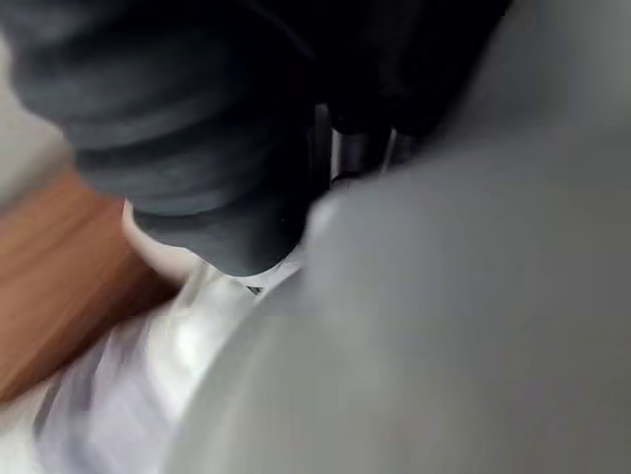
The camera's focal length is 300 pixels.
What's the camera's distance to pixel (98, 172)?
About 6.0 centimeters.
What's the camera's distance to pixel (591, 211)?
About 6.1 centimeters.
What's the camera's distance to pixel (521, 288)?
About 6.4 centimeters.
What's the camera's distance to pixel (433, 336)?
About 7.0 centimeters.
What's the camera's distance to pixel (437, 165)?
About 8.1 centimeters.
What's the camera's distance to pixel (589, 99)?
About 6.3 centimeters.
